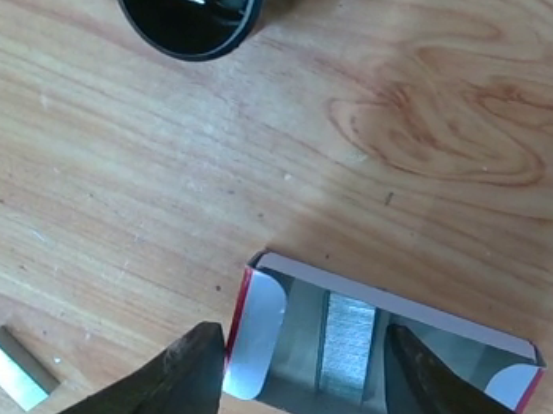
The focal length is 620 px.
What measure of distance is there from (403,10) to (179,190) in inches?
2.58

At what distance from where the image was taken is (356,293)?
0.14 m

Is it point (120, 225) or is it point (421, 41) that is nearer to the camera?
point (421, 41)

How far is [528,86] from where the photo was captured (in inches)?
4.64

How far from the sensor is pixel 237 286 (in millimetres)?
155

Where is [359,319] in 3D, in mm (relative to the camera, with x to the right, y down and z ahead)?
(20, 27, 145)

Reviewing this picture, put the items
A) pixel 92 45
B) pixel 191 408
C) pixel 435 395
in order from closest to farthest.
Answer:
1. pixel 435 395
2. pixel 191 408
3. pixel 92 45

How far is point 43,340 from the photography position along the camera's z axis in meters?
0.18

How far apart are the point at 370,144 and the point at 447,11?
0.03 metres

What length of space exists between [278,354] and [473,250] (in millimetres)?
53

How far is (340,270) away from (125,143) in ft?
0.19

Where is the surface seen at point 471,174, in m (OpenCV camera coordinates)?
(0.041, -0.007, 0.127)

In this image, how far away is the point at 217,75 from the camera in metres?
0.14

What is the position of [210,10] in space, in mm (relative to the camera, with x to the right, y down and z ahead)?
(-11, -32, 105)

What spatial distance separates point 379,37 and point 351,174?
29 millimetres

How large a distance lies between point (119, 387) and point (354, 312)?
6.1 cm

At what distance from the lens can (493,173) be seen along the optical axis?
12.6cm

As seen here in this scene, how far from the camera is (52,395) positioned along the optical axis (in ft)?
0.62

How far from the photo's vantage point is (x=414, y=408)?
0.324ft

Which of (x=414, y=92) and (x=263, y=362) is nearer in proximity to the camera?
(x=414, y=92)

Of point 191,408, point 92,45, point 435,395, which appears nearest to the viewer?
point 435,395

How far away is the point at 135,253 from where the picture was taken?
6.32 inches

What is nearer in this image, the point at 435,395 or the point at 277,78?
the point at 435,395
